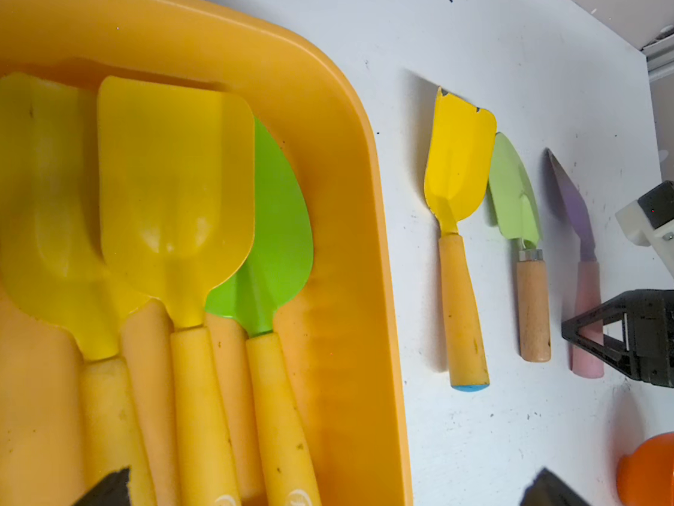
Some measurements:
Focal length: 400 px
* **which farther pixel (139,364) or pixel (436,74):** pixel (436,74)
* **distance camera to pixel (193,439):** 6.8 inches
* **closer to viewer pixel (469,115) vs pixel (363,499):** pixel (363,499)
* **pixel (484,229) farther than pixel (7,14) by:** 8.5 inches
* **measured distance pixel (363,499) to pixel (484,229):** 8.9 inches
